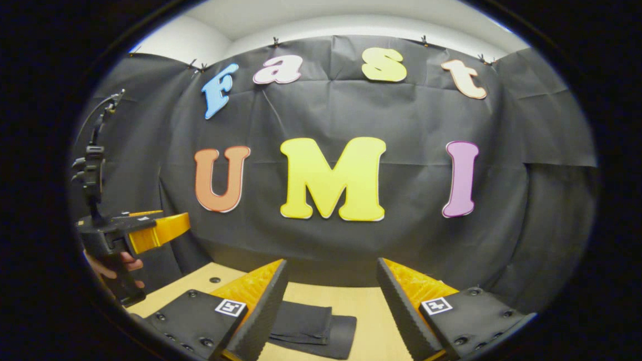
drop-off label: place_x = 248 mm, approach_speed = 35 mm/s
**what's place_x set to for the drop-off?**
248 mm

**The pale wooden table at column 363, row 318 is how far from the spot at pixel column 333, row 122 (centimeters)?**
74.2 centimeters

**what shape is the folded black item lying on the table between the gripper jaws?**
It's roughly rectangular and flat.

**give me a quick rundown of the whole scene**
A fisheye view looks over a pale wooden table toward a black fabric backdrop with colorful cutout letters reading "Fast UMI". Two black and yellow gripper jaws with square markers come in from the bottom, with a folded black item between them. On the left, a hand holds another black and yellow device.

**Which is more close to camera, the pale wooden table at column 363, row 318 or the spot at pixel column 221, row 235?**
The pale wooden table at column 363, row 318

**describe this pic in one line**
A wide fisheye shot from a gripper facing a black curtain with colorful letters spelling "Fast UMI" above a light wooden table.

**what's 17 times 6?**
102

